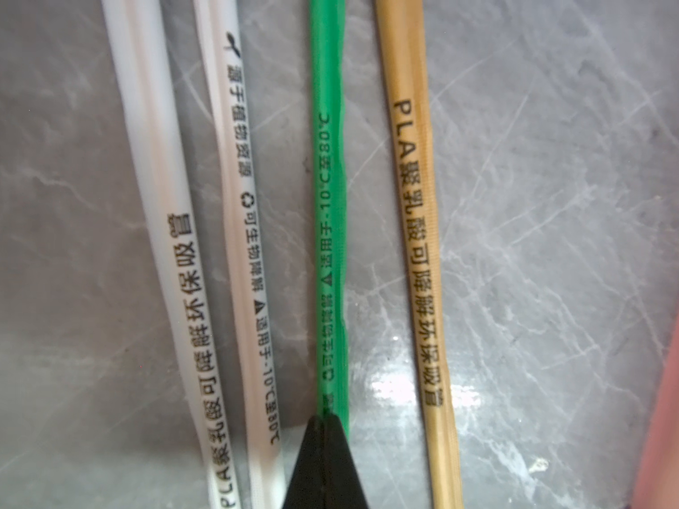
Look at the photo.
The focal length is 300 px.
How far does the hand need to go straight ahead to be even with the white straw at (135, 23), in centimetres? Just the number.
3.0
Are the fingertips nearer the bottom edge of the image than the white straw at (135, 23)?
yes
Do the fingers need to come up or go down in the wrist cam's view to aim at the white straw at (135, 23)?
up
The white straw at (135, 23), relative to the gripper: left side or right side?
left
